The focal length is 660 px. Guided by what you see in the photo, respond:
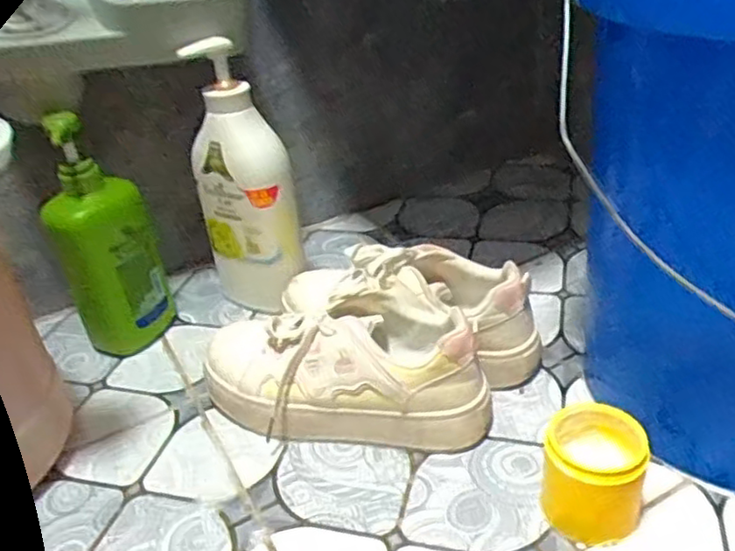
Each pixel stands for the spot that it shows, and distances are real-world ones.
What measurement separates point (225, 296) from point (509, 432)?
35.8cm

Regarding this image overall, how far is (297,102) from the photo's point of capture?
0.792m

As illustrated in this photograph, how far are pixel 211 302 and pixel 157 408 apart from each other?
0.537 feet

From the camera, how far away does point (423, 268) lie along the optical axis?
0.606 m

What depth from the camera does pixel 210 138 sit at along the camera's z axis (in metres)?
0.625

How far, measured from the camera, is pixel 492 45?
889mm

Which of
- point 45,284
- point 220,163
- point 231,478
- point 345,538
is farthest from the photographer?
point 45,284

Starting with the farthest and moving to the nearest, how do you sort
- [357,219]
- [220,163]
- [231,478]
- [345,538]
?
[357,219] > [220,163] > [231,478] > [345,538]

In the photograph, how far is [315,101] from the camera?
807mm

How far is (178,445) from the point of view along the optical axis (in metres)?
0.564

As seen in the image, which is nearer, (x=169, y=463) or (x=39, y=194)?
(x=169, y=463)

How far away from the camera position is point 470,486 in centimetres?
49.4

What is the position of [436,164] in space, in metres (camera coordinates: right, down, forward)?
(0.098, -0.158, 0.939)

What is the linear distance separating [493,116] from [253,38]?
39.1cm

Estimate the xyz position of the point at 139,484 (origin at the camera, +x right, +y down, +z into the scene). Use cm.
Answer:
(-18.2, 16.7, 52.8)

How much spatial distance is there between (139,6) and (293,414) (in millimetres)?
369

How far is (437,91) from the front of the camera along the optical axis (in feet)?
2.976

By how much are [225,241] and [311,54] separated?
0.244 meters

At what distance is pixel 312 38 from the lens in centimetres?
74.9

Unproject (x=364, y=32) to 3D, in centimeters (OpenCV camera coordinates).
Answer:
(-0.4, -28.2, 76.5)

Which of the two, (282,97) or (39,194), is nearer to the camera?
(39,194)

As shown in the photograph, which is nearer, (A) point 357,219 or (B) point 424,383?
(B) point 424,383

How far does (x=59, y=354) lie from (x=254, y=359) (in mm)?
257
